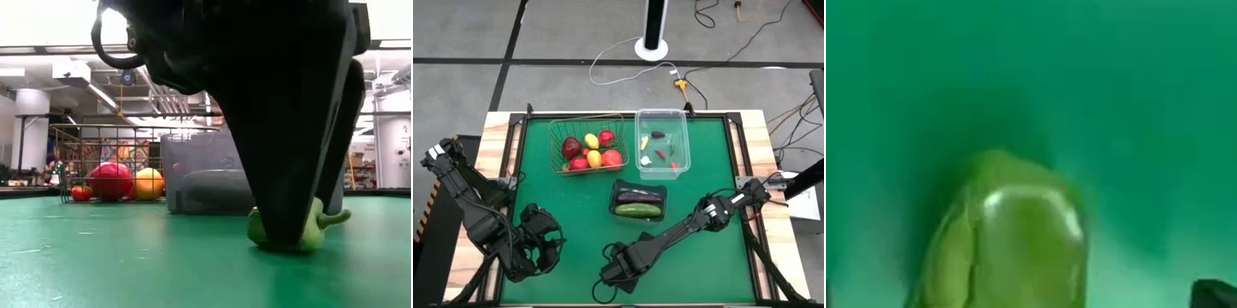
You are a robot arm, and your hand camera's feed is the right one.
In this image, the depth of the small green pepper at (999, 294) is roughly 10 centimetres.
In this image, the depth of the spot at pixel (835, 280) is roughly 12 centimetres.
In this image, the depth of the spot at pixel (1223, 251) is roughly 13 centimetres.
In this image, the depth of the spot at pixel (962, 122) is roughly 11 centimetres.
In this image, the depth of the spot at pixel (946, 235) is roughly 10 centimetres.
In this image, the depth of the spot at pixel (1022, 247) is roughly 10 centimetres.
